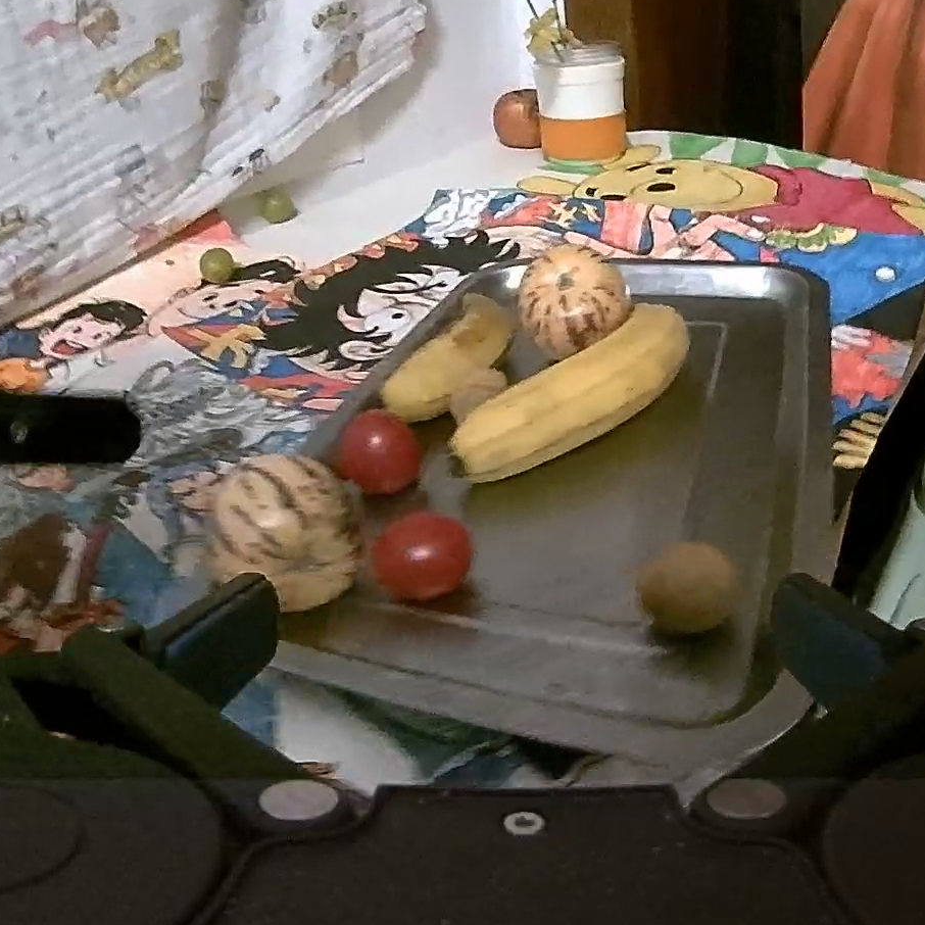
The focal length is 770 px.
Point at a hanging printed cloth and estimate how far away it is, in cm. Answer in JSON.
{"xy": [6, 0], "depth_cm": 35.3}
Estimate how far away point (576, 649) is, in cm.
21.4
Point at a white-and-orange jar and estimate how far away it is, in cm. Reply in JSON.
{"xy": [583, 112], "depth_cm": 63.7}
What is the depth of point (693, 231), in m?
0.448
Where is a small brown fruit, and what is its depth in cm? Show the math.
Pixel: (687, 587)
Edges: (637, 596), (739, 583)
Apparent size = sqrt((739 - 637)^2 + (596 - 583)^2) = 103 px
Actual size ≈ 3.0 cm
Distance = focal length * actual size / apparent size = 770 * 3.0 / 103 = 22.4 cm
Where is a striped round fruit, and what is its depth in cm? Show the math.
Pixel: (573, 301)
Edges: (525, 332), (615, 265)
Apparent size = sqrt((615 - 525)^2 + (332 - 265)^2) = 112 px
Actual size ≈ 5.0 cm
Distance = focal length * actual size / apparent size = 770 * 5.0 / 112 = 34.4 cm
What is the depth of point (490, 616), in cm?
23.1
